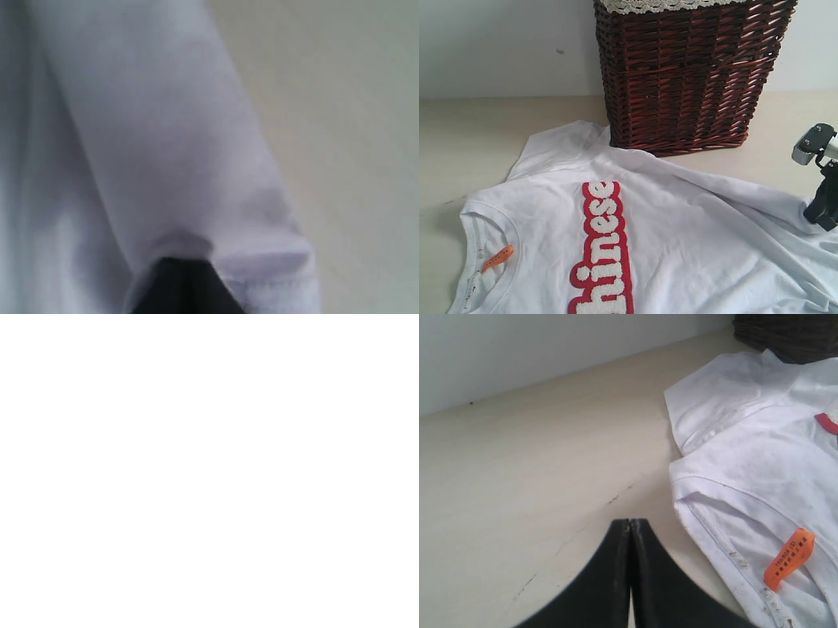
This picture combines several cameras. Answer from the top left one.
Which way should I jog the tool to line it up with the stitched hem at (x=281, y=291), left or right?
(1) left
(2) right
(2) right

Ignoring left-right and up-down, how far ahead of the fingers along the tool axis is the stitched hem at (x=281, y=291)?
1.4 cm

